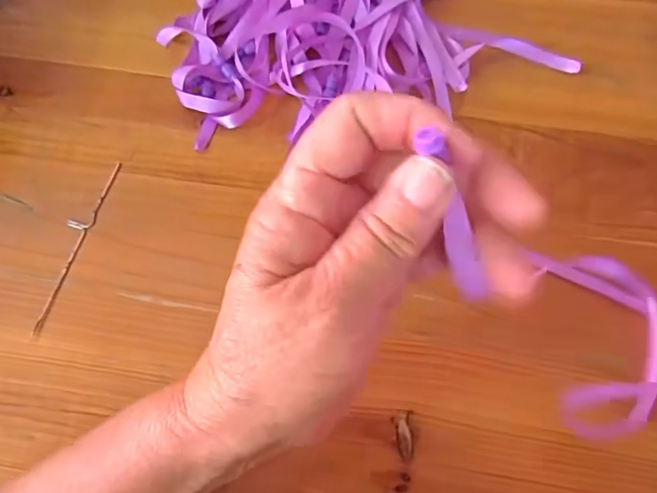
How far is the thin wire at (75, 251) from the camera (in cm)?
32.4
